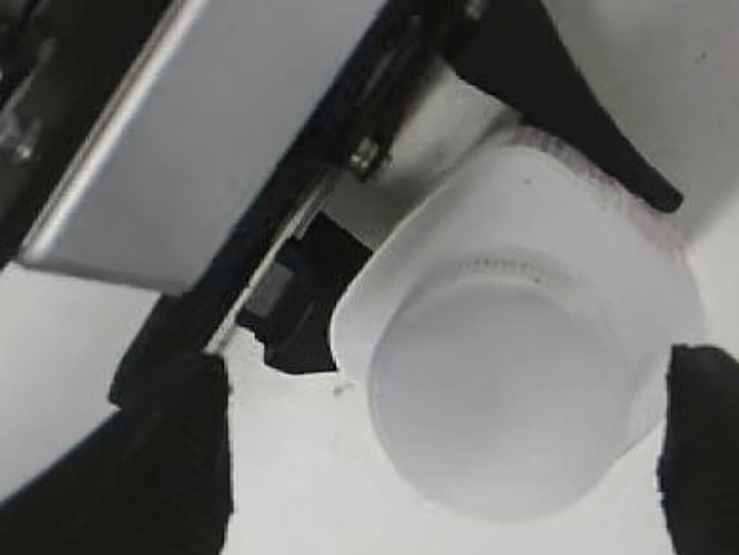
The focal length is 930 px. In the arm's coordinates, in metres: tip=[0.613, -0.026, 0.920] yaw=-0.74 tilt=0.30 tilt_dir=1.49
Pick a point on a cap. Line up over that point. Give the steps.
Cap: pixel (504, 401)
Where the gripper would land: (467, 382)
Gap right in the picture ≈ 0.005 m
Gap up in the picture ≈ -0.002 m
Picture right, in the arm's axes = (cos(yaw), sin(yaw)) = (cos(-0.74), sin(-0.74)) = (0.738, -0.674)
Picture up, in the arm's axes = (-sin(yaw), cos(yaw)) = (0.674, 0.738)
Move = gap right · picture right + gap up · picture up = 0.005 · (0.738, -0.674) + (-0.002) · (0.674, 0.738) = (0.002, -0.005) m
New position = tip + move = (0.613, -0.026) + (0.002, -0.005) = (0.615, -0.031) m
Distance to move = √(0.002² + (-0.005)²) = 0.005 m
Lined up to begin with (within 0.02 m)? 0.005 < 0.02, so yes
